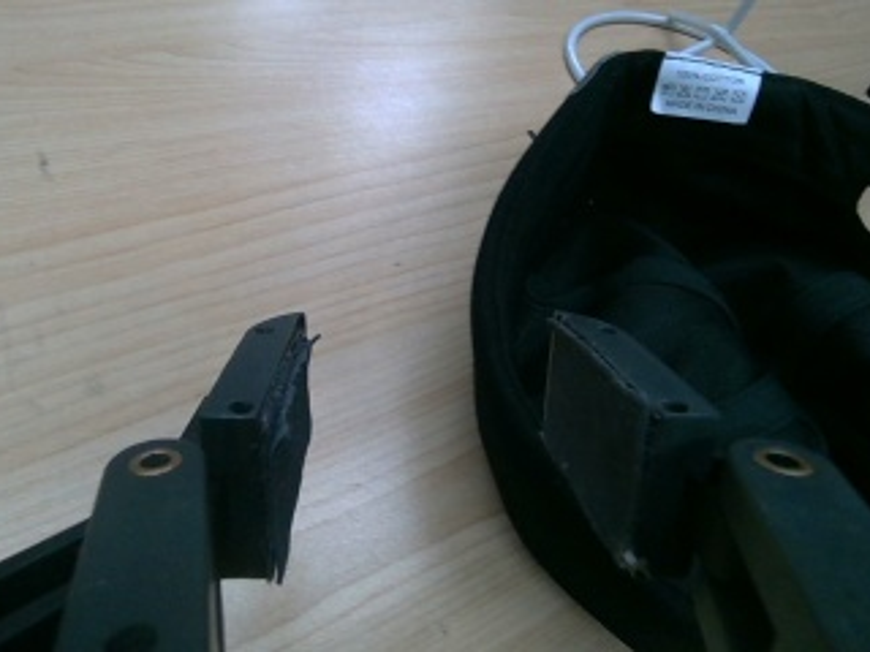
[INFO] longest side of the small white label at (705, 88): 0.030 m.
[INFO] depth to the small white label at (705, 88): 0.192 m.
